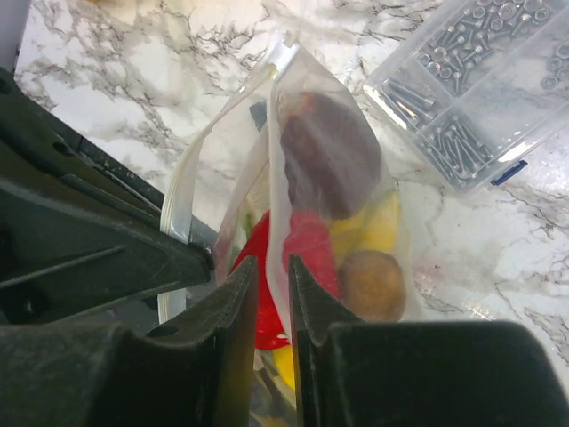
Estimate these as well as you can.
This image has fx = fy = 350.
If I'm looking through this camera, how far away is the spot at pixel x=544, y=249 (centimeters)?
About 30.0 cm.
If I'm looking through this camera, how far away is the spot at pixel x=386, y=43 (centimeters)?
About 33.5 cm.
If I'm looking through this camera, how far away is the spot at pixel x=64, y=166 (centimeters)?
About 14.2 cm.
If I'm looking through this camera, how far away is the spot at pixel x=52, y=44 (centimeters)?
About 52.1 cm.
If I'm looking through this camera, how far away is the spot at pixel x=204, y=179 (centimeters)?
About 43.4 cm.
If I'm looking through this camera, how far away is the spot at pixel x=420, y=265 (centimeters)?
About 34.3 cm.
